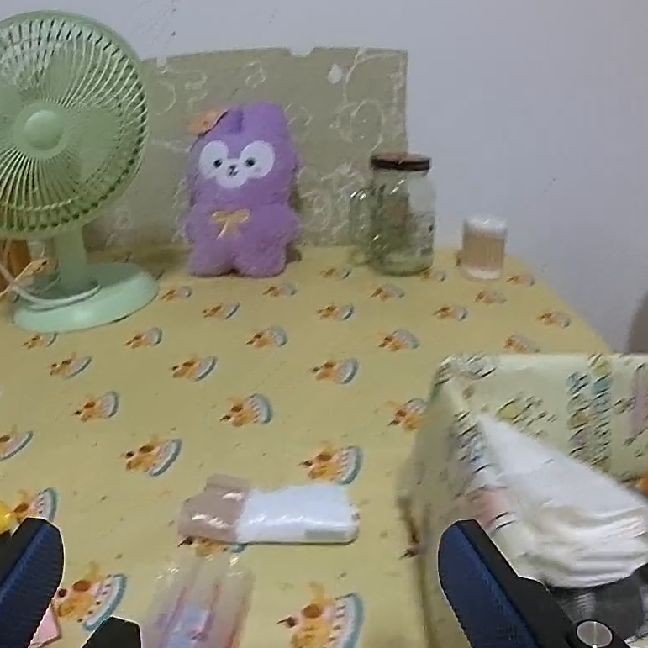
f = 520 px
(1) Switching sharp focus from the purple plush toy @ (x=242, y=192) to the green fan @ (x=40, y=142), should the focus distance move nearer or farther?
Solution: nearer
(2) In the camera's view, which way would the green fan @ (x=40, y=142) need to slide to line up with the purple plush toy @ (x=242, y=192): left or right?
Solution: right
(3) Suppose a toss meant for the green fan @ (x=40, y=142) hit the small pink-and-white pack @ (x=271, y=520) instead. Did it go wide to the left or right of the target, as seen by the camera?
Solution: right
(4) If they were exactly equal in size, which would fill more of the frame: the green fan @ (x=40, y=142) or the purple plush toy @ (x=242, y=192)?
Solution: the green fan
